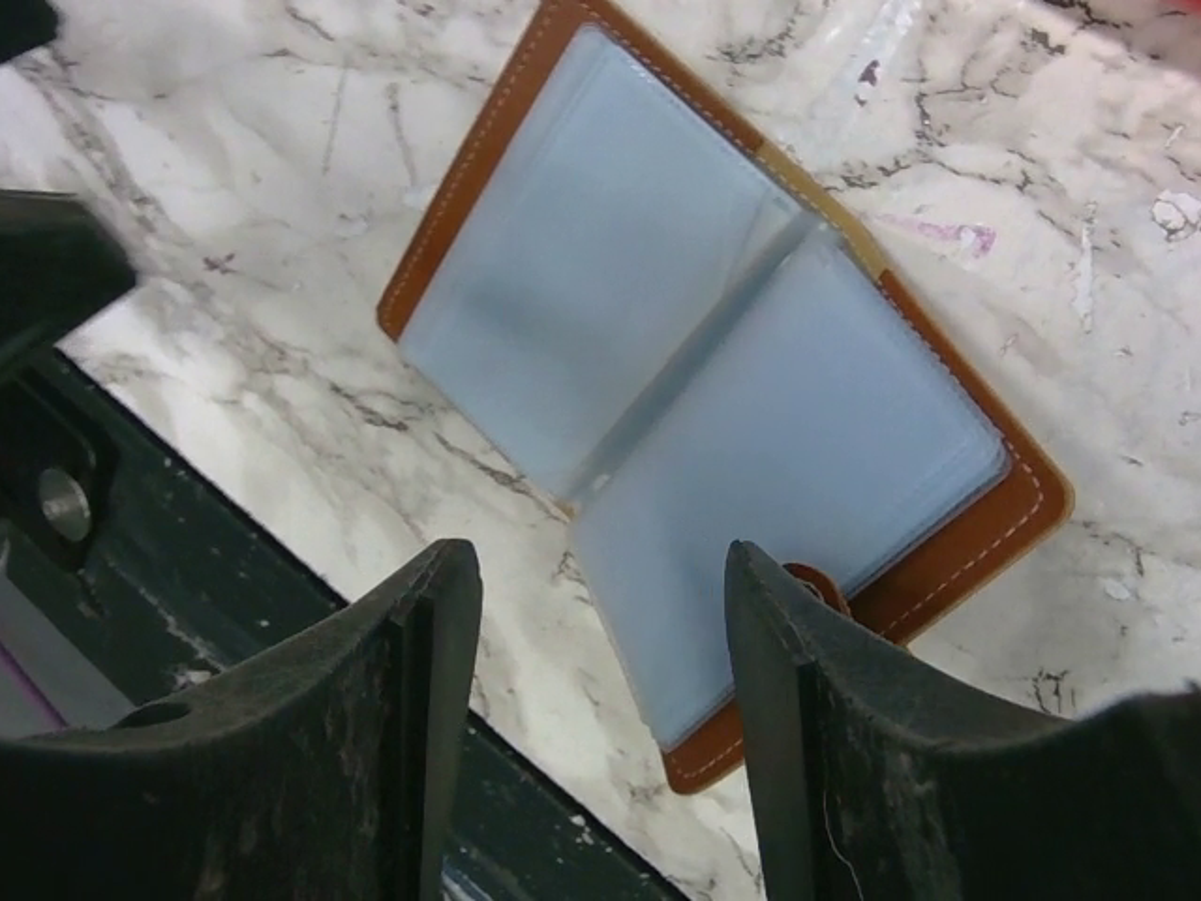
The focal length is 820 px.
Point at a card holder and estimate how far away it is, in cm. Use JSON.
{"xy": [648, 305], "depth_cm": 17.6}
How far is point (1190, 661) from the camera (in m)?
0.16
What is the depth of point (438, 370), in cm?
20.9
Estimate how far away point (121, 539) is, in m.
0.32
